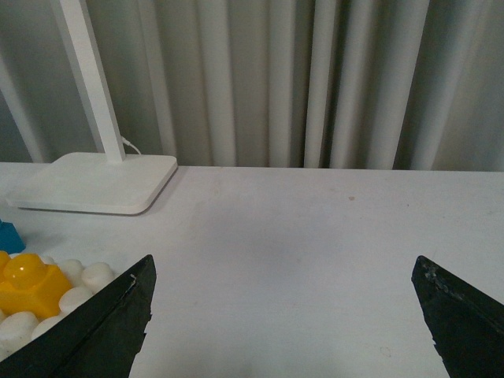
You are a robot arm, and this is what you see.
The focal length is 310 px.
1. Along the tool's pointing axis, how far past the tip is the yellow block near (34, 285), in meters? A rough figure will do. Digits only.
0.10
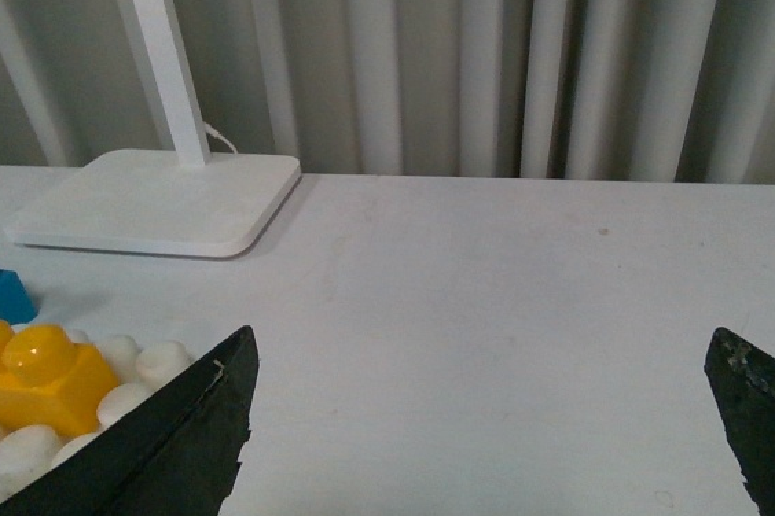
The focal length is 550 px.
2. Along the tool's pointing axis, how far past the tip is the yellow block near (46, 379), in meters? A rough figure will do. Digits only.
0.10
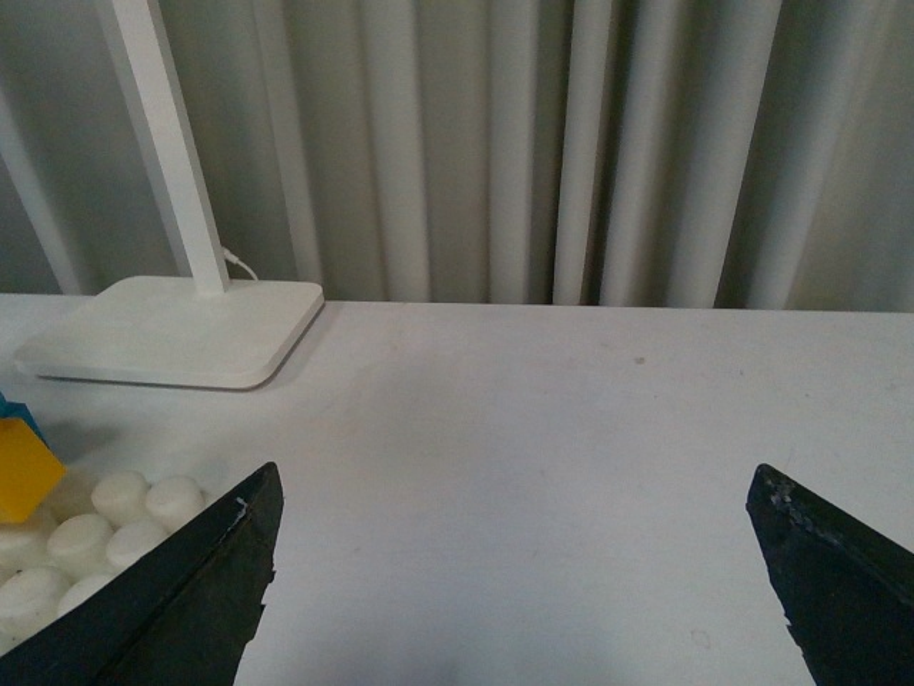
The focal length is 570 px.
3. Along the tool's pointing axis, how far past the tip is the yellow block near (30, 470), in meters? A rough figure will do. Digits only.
0.11
